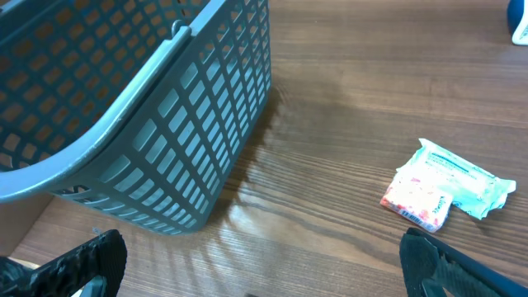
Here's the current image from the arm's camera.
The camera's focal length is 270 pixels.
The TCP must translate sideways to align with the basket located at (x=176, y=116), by 8.3cm left.
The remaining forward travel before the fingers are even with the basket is 17.1cm.
